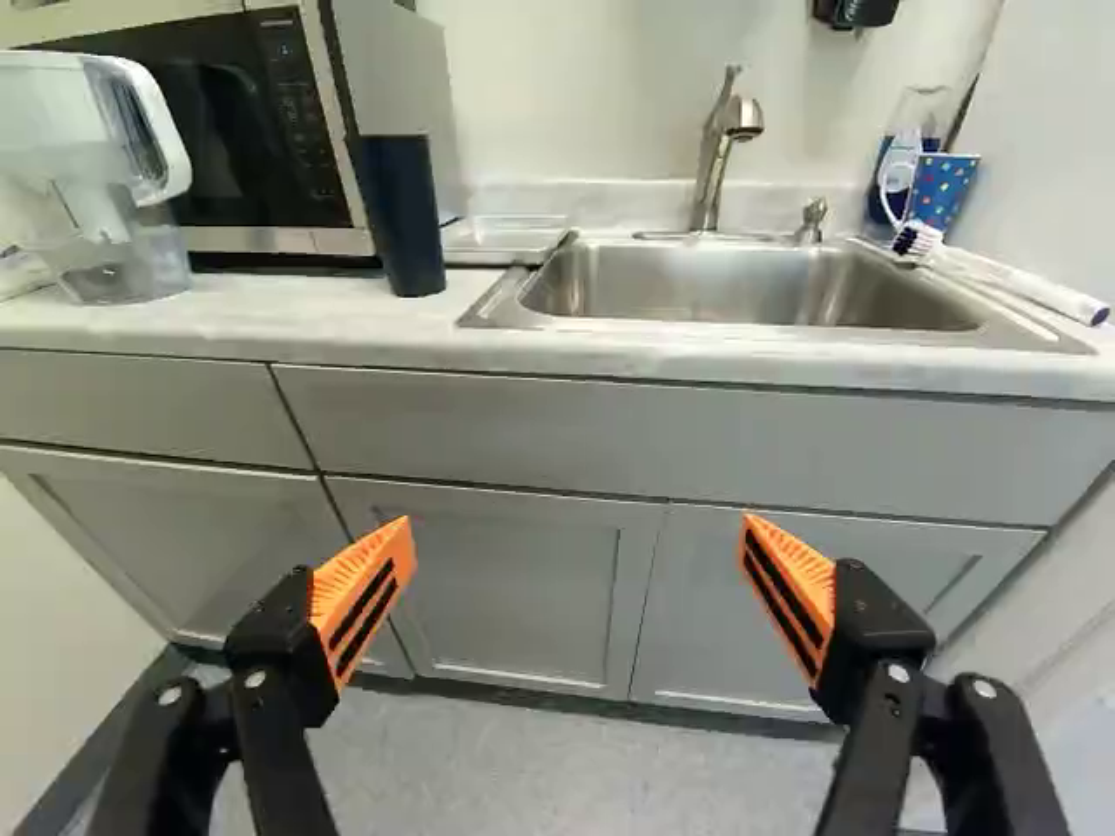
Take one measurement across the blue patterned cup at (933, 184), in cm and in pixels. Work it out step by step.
Actual size ≈ 7.6 cm
Endpoints: (916, 179), (965, 195)
Size in the image = √((965 - 916)² + (195 - 179)²) = 52 px
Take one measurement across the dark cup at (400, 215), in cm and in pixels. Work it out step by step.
Actual size ≈ 7.3 cm
Endpoints: (369, 220), (436, 211)
Size in the image = √((436 - 369)² + (220 - 211)²) = 68 px
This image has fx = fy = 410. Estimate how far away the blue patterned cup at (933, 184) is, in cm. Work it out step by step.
Depth = focal length × actual size / size in the image = 410 × 7.6 / 52 = 59.9 cm
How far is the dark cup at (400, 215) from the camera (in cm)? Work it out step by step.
Depth = focal length × actual size / size in the image = 410 × 7.3 / 68 = 44.0 cm
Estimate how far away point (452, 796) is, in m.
0.686
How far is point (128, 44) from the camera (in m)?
0.424
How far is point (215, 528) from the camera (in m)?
0.583
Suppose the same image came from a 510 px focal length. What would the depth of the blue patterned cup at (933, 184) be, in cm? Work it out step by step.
Depth = focal length × actual size / size in the image = 510 × 7.6 / 52 = 74.5 cm
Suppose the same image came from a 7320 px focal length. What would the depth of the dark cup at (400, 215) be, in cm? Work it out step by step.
Depth = focal length × actual size / size in the image = 7320 × 7.3 / 68 = 785.8 cm
